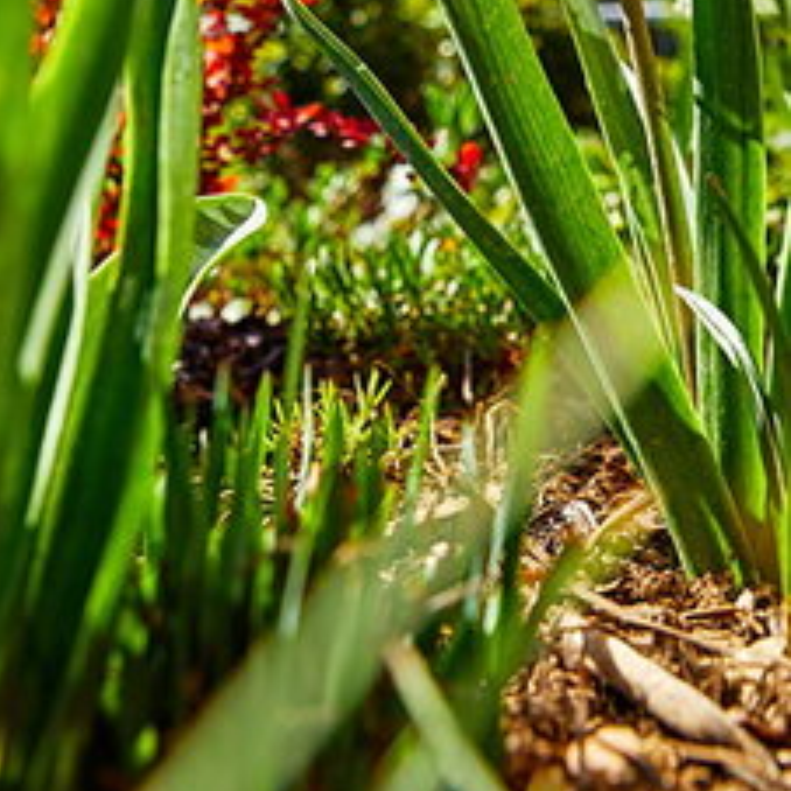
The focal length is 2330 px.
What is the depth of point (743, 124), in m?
0.563
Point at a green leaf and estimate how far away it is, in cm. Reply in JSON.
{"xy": [726, 145], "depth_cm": 56.3}
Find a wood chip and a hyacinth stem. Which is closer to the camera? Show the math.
Wood chip: at (670, 698), depth ~ 46.9 cm
Hyacinth stem: at (642, 85), depth ~ 57.9 cm
Comparison: 46.9 < 57.9
Closer to the camera: wood chip
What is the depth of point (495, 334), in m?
0.846
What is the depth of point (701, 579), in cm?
54.7
